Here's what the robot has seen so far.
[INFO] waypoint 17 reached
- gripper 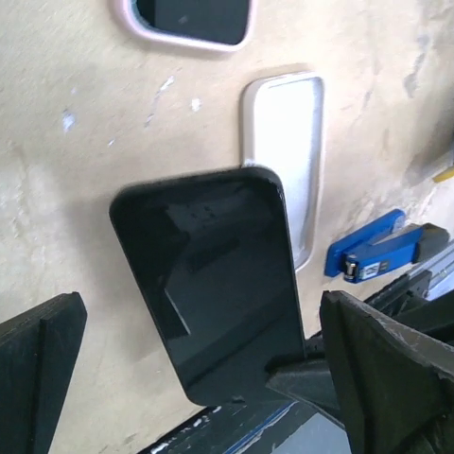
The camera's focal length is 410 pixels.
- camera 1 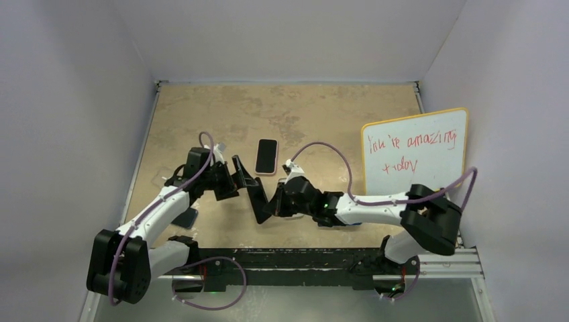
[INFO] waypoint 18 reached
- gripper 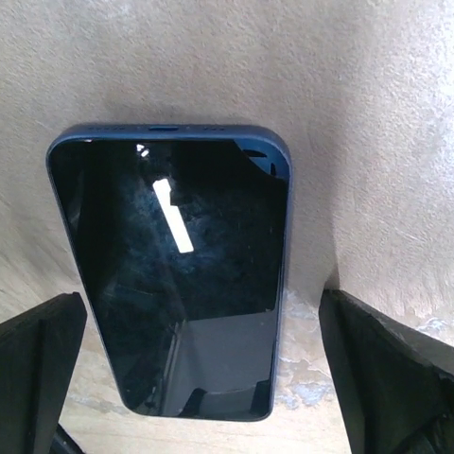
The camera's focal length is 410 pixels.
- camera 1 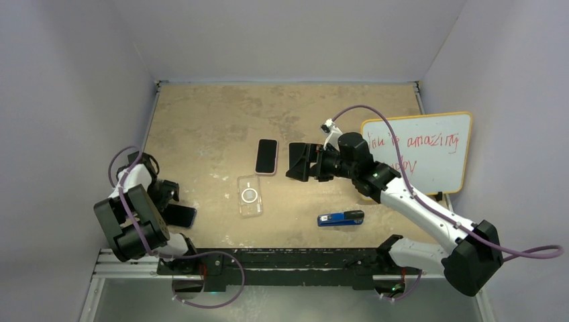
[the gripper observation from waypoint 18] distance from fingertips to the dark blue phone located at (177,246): 2.7 centimeters
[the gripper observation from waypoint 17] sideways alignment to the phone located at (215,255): 0.4 centimeters right
